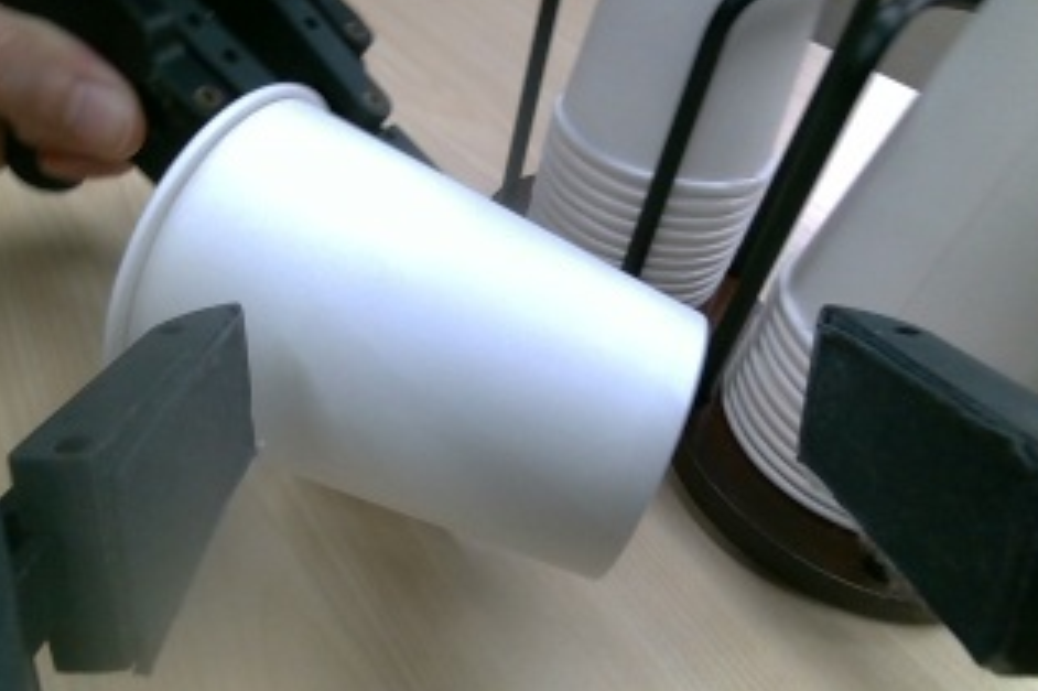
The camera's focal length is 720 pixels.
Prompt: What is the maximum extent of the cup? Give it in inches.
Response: Roughly 3.7 inches at its longest.

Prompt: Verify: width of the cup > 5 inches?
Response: no

